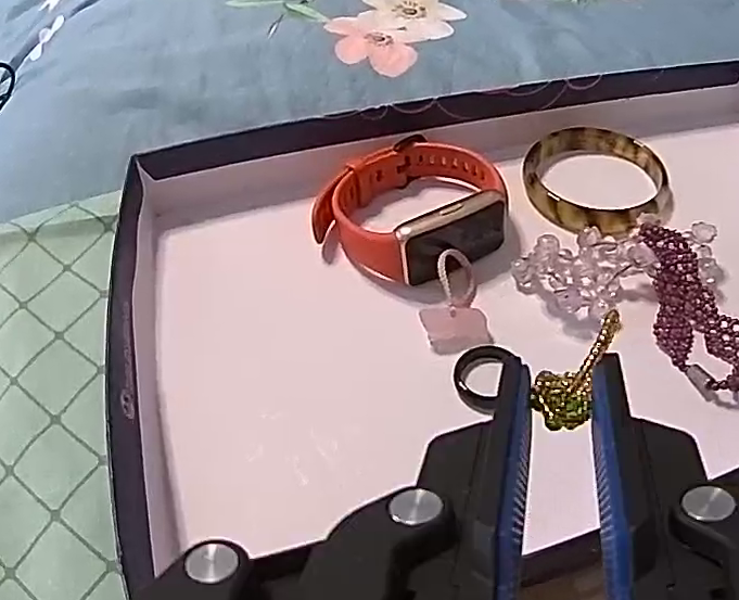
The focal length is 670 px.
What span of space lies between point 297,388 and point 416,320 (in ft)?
0.15

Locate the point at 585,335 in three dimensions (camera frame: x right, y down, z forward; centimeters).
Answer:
(7.2, 1.3, 21.7)

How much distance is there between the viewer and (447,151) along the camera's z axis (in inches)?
10.39

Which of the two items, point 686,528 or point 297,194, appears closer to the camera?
point 686,528

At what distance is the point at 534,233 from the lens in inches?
9.87

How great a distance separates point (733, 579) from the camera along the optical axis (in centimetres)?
6.3

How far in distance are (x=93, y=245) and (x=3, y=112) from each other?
294mm

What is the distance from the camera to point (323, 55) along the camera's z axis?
46.4 centimetres

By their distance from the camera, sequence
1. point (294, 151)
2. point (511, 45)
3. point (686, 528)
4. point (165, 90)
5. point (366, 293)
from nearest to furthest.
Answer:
point (686, 528)
point (366, 293)
point (294, 151)
point (165, 90)
point (511, 45)

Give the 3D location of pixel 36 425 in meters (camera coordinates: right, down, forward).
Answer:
(-0.119, 0.046, 0.210)

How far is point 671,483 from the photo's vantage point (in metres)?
0.08

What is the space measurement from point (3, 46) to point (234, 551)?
76.5 centimetres

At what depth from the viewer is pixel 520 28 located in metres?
0.51

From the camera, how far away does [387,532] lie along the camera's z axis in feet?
0.27

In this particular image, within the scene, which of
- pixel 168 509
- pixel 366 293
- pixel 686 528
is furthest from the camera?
pixel 366 293

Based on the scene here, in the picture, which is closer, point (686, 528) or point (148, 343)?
point (686, 528)

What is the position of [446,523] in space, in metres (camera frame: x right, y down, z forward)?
(0.009, 0.029, 0.082)

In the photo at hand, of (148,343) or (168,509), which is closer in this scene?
(168,509)

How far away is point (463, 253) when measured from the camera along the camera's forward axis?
23.6cm

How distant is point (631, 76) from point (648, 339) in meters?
0.14

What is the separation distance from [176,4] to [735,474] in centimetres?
53.5

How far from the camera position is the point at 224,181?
0.27 meters

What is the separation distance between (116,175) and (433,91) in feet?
0.74
